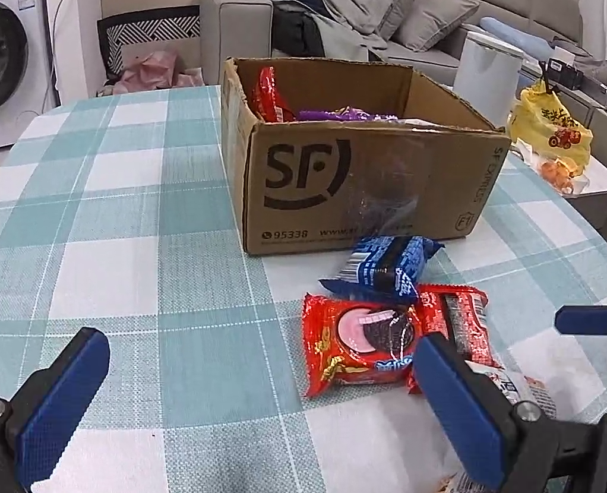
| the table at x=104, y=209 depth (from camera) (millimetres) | 290 |
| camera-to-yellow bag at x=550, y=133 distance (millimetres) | 701 |
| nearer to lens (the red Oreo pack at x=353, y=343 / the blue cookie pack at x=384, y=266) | red Oreo pack |
